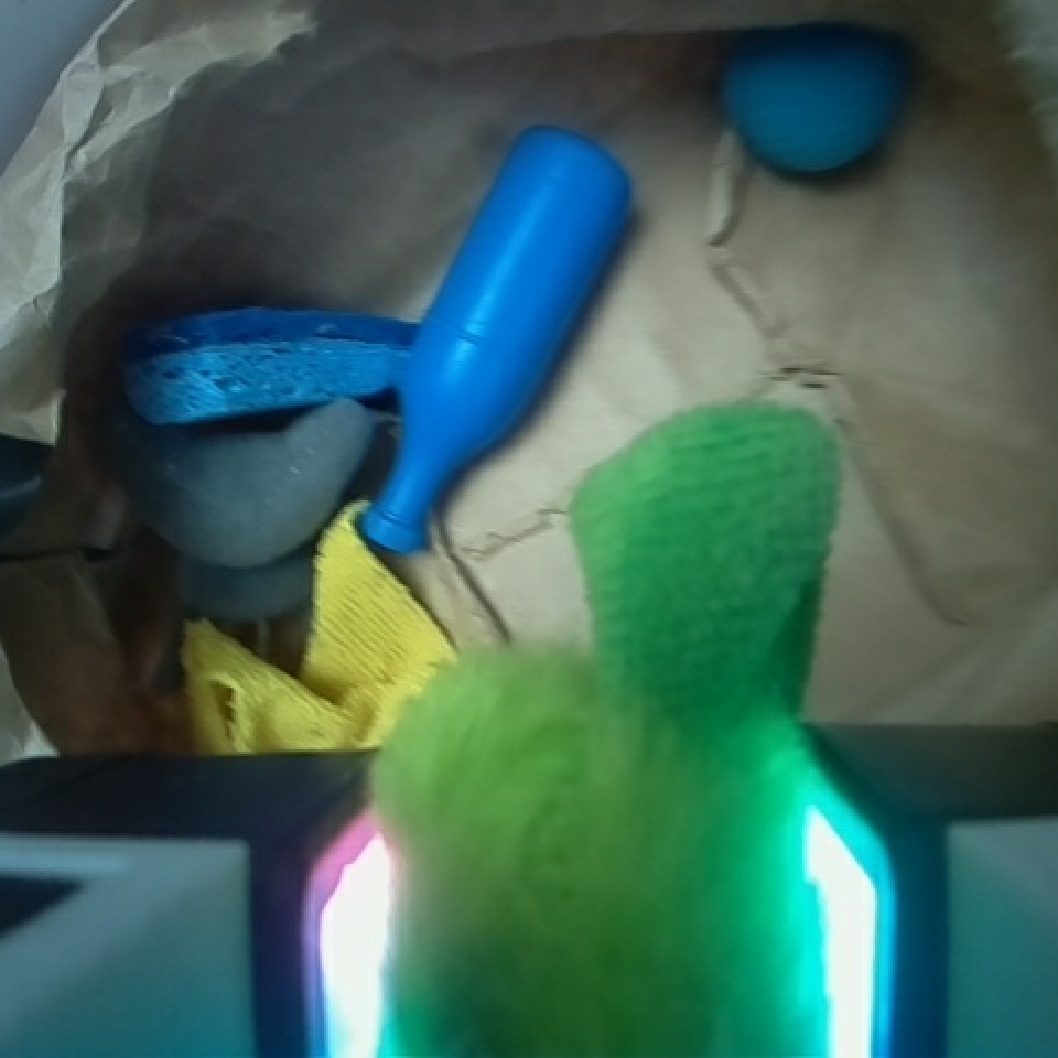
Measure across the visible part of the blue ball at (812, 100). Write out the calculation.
Actual size: about 4.3 cm
Opposite edges: (721, 100), (907, 100)
Size in the image = 907 - 721 = 186 px
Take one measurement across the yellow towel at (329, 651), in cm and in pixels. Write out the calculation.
Actual size: about 6.0 cm
Opposite edges: (202, 745), (408, 594)
Size in the image = sqrt((408 - 202)^2 + (745 - 594)^2) = 255 px
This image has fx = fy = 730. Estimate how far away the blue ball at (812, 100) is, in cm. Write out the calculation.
Distance = focal length * actual size / size in the image = 730 * 4.3 / 186 = 16.9 cm
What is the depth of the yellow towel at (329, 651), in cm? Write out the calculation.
Distance = focal length * actual size / size in the image = 730 * 6.0 / 255 = 17.2 cm
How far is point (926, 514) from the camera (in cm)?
18.2
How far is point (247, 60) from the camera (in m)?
0.113
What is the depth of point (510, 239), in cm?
16.9
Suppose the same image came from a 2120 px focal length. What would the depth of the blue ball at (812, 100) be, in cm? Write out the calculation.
Distance = focal length * actual size / size in the image = 2120 * 4.3 / 186 = 49.0 cm
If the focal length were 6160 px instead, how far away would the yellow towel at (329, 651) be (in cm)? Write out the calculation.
Distance = focal length * actual size / size in the image = 6160 * 6.0 / 255 = 144.9 cm
